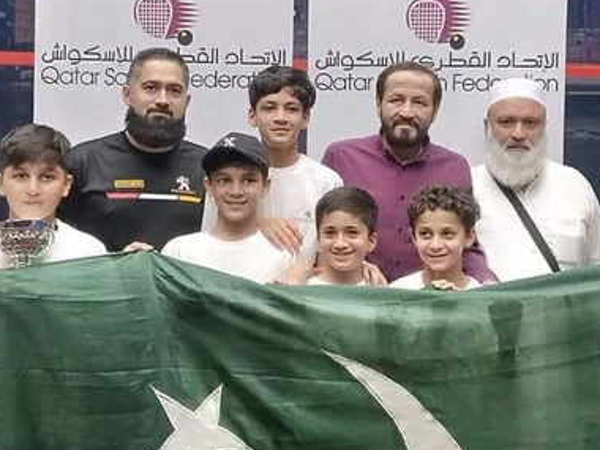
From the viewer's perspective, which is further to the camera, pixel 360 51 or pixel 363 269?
pixel 360 51

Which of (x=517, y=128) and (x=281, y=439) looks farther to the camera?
(x=517, y=128)

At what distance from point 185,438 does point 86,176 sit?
4.26ft

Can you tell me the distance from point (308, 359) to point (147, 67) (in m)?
1.52

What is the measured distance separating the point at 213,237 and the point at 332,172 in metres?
0.62

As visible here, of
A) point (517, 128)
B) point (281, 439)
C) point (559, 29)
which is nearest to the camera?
point (281, 439)

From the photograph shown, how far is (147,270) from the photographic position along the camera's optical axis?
3.79 m

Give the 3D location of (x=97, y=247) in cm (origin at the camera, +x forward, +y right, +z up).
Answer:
(409, -61, -7)

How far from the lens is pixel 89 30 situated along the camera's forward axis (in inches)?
232

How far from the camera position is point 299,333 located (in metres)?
3.76

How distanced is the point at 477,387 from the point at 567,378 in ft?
0.85

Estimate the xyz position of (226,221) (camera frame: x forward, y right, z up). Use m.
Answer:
(4.30, -0.23, 0.01)

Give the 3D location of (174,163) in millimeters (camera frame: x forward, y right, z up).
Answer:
(4742, -440, 216)

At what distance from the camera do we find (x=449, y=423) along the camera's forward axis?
12.2 ft

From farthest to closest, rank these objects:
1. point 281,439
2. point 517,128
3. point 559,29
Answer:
point 559,29
point 517,128
point 281,439

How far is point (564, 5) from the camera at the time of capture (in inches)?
228

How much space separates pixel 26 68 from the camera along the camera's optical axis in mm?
6167

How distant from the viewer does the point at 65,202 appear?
467cm

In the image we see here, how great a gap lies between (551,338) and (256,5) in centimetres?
263

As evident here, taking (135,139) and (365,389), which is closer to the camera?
(365,389)

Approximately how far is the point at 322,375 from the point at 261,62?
2422 millimetres

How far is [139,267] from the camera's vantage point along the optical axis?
3.80m

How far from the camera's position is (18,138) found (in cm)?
413
